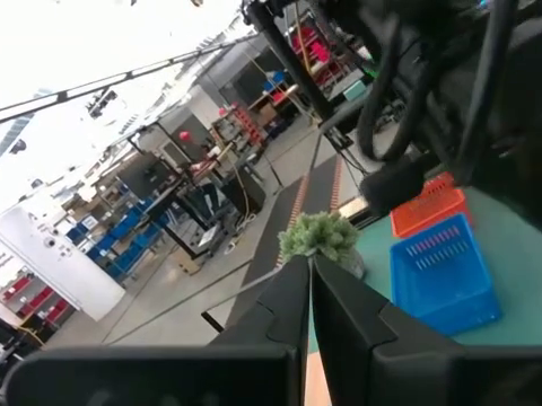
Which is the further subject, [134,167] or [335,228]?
[134,167]

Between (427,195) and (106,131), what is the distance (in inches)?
171.62

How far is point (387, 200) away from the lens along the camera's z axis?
232 millimetres

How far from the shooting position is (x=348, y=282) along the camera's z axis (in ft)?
0.275

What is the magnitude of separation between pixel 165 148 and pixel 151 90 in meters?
0.701

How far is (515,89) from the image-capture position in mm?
170

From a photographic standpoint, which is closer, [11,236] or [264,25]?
[264,25]

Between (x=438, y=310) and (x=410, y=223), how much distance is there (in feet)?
0.804

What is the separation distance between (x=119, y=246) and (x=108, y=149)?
1.249 m

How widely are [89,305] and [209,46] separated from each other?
139.59 inches

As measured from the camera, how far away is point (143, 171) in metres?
3.914

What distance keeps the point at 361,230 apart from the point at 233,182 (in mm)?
3518

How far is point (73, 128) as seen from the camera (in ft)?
13.752

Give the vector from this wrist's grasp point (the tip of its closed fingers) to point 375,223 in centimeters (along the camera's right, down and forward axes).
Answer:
(19.8, 2.2, 62.2)

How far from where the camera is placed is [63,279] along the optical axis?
445.1cm

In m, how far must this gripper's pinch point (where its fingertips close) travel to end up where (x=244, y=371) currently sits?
0.076

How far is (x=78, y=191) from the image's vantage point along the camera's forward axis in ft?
14.635

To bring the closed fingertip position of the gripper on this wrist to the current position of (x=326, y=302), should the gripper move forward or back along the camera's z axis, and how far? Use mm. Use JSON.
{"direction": "back", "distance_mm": 28}

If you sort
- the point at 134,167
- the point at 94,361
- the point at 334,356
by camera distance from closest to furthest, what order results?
the point at 94,361 → the point at 334,356 → the point at 134,167

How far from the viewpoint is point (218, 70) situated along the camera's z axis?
4567 mm

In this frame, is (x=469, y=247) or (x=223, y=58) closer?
(x=469, y=247)

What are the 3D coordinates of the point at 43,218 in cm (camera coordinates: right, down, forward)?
(-269.6, 18.1, 433.6)

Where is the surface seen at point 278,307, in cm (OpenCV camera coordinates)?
(0.1, 2.0, 7.1)

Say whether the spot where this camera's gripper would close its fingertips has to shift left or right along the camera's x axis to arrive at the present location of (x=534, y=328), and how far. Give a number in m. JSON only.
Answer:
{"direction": "right", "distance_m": 0.254}

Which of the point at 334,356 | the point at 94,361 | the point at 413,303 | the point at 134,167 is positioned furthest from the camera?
the point at 134,167

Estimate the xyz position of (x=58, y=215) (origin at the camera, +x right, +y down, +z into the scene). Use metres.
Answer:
(-2.562, 0.156, 4.407)

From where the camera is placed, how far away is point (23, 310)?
4.371 metres
